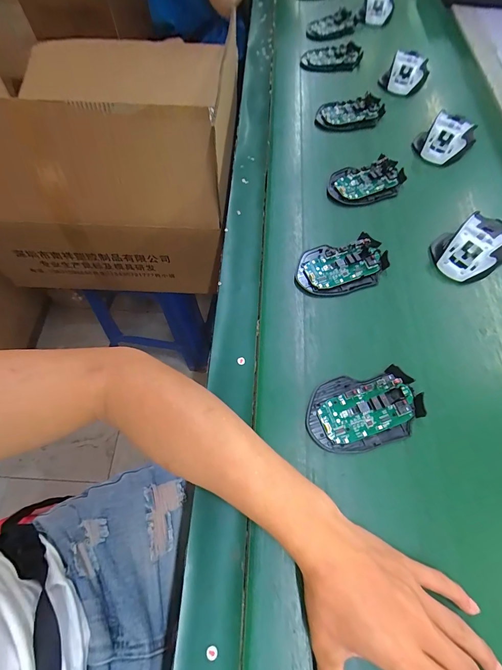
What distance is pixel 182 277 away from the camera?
2.296 feet

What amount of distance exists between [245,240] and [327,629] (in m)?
0.394

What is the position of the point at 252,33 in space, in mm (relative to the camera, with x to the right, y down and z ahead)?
(4, -627, 675)

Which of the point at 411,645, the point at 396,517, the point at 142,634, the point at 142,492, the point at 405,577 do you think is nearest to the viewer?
the point at 411,645

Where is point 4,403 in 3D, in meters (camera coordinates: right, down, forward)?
(-0.174, 0.048, 0.229)

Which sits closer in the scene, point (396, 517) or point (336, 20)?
point (396, 517)

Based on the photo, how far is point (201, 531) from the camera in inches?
11.33

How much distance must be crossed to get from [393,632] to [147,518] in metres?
0.332

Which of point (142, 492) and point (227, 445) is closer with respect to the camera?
point (227, 445)

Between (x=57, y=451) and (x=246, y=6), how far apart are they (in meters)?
1.323

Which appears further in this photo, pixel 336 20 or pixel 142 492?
pixel 336 20

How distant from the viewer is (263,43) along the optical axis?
2.116 feet

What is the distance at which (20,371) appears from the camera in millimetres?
245

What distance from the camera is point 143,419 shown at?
27.2cm

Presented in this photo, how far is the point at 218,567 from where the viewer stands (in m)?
0.275

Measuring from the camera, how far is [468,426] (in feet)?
1.084

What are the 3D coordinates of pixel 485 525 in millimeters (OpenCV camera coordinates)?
(212, 171, 293)

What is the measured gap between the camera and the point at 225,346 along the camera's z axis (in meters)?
0.357

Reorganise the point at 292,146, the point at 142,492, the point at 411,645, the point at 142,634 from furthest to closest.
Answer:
the point at 292,146
the point at 142,492
the point at 142,634
the point at 411,645

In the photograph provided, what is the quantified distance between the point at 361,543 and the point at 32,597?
0.358 m

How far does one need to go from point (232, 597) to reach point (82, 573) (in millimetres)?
237

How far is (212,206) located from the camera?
538mm
